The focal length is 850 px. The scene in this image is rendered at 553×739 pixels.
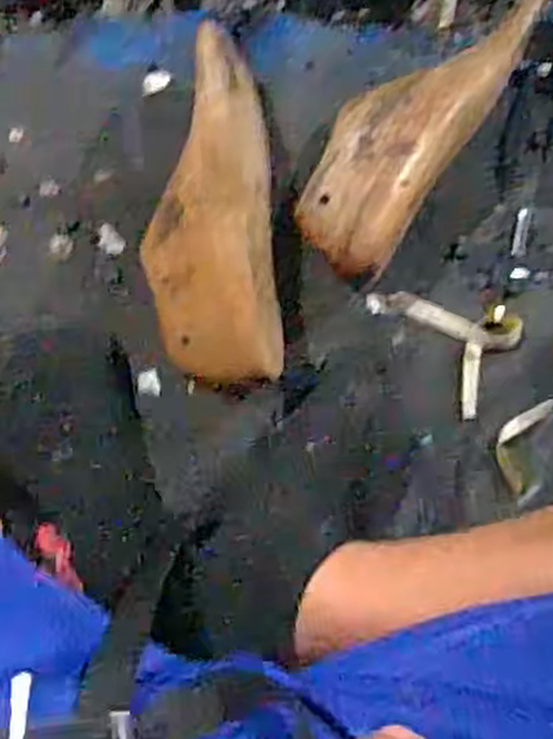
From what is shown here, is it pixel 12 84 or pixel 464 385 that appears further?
pixel 464 385

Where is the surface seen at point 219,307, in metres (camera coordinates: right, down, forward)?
(-0.038, -0.042, 0.557)

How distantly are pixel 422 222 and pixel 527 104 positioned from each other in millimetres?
112

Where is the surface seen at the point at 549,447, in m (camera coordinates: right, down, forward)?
(0.186, 0.050, 0.620)

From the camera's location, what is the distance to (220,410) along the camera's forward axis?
1.935ft

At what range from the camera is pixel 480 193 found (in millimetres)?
608

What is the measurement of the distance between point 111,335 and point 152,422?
0.066m

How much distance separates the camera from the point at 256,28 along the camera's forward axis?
23.55 inches

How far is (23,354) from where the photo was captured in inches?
22.70

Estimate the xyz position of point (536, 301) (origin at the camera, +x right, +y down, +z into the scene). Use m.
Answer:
(0.181, -0.050, 0.615)

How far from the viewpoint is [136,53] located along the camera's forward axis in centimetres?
57.8

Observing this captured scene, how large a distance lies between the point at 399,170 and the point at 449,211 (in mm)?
72

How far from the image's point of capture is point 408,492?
0.603 metres

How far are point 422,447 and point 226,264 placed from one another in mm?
187

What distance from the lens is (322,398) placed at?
1.968 ft

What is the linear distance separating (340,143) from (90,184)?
17.5cm

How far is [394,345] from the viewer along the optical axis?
0.610m

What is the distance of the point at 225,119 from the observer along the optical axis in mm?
524

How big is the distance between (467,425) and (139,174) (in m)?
0.287
